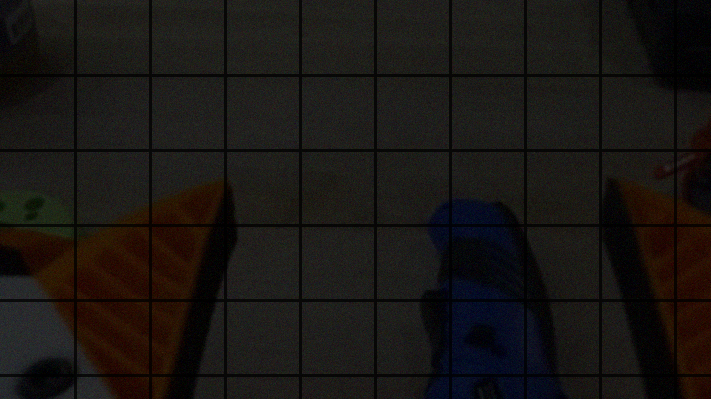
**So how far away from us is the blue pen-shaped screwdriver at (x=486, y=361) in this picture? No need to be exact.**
29 centimetres.

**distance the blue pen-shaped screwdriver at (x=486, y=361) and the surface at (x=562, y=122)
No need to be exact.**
22 centimetres.

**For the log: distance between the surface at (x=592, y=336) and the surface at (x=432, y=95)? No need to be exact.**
20 centimetres.

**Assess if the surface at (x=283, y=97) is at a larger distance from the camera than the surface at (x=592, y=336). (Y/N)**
Y.

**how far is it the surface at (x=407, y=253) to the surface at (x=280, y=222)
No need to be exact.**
7 centimetres.

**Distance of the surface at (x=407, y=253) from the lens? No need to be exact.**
39 centimetres.

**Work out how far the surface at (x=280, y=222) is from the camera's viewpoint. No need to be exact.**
41 centimetres.

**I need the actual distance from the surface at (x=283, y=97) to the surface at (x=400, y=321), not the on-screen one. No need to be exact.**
19 centimetres.

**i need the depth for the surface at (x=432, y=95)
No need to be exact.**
49 centimetres.

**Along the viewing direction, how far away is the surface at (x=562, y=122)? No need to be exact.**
46 centimetres.

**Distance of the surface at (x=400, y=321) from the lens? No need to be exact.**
36 centimetres.

